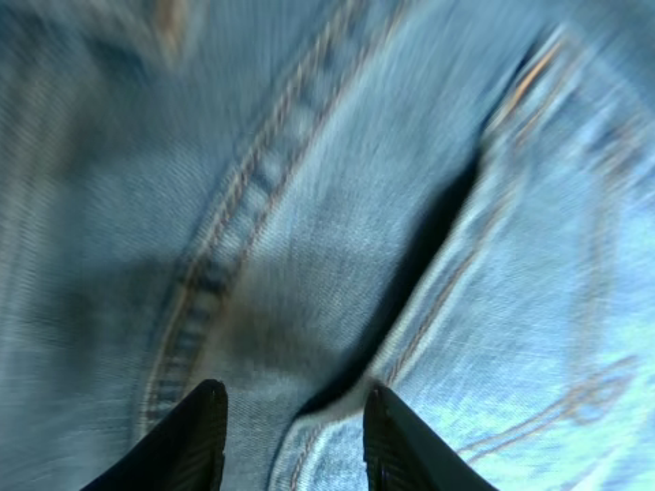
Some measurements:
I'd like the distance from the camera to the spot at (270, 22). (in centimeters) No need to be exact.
11
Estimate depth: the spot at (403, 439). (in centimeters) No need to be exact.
7
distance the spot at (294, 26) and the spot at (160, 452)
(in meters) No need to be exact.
0.10
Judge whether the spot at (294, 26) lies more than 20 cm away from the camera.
No
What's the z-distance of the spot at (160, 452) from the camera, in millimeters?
62
